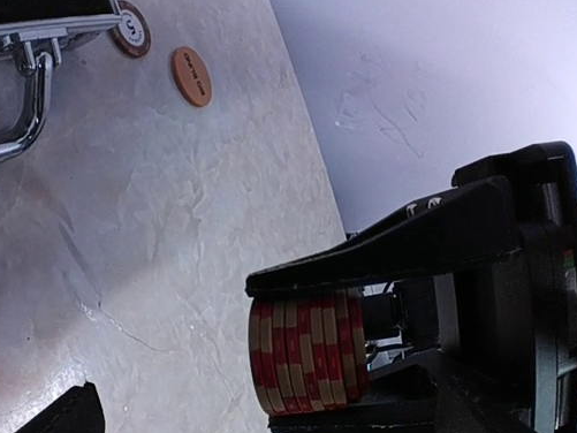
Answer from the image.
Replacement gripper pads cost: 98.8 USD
Question: Is the spot at pixel (x=507, y=86) further away from the camera than the handle at (x=38, y=105)?
Answer: yes

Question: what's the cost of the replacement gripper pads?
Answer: The replacement gripper pads cost 98.8 USD.

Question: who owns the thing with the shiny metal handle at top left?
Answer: Can't tell from the photo

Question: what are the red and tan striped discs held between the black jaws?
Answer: A stack of poker chips

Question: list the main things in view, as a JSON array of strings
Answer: ["black gripper", "stack of red and tan poker chips", "orange big blind disc", "chip marked 5", "case with metal handle", "marble-look surface"]

Question: Is the distance from the camera to the spot at pixel (x=212, y=356) greater than the distance to the spot at pixel (x=181, y=407)?
Answer: yes

Question: Distance of the spot at pixel (x=111, y=392) from the lens (m)?
Answer: roughly 0.16m

